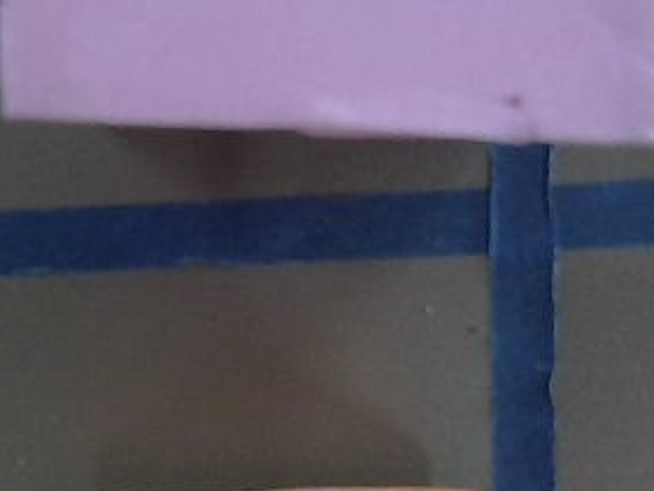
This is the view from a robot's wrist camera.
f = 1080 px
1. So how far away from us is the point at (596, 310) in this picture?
The depth is 16.6 centimetres.
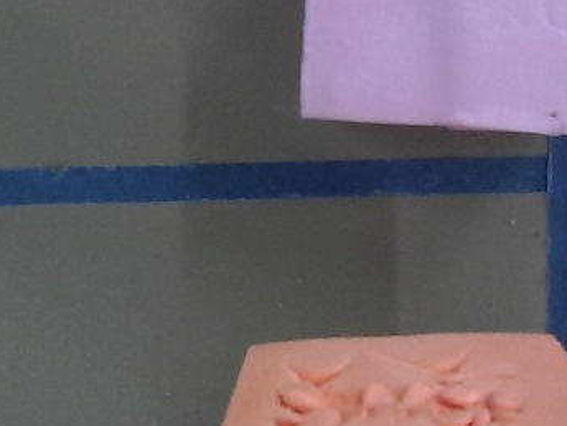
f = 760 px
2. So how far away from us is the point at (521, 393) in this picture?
The depth is 12.3 centimetres.
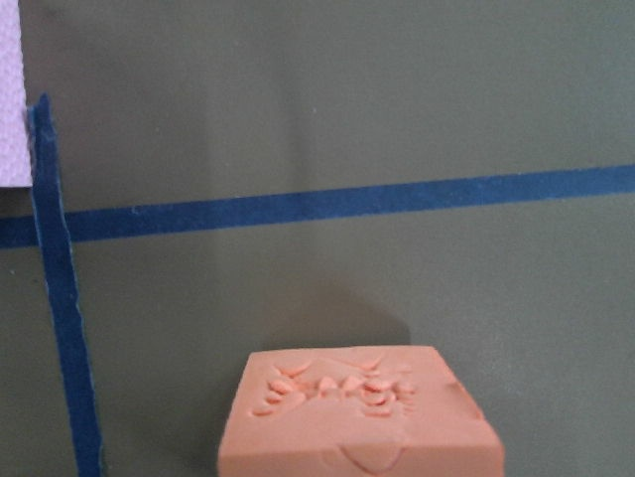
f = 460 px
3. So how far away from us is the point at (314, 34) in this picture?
The depth is 14.7 centimetres.
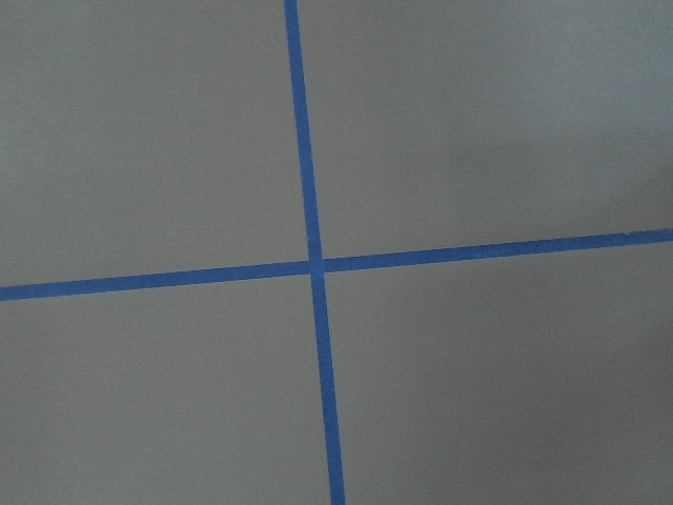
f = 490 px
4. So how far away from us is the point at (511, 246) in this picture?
The depth is 36.2 centimetres.
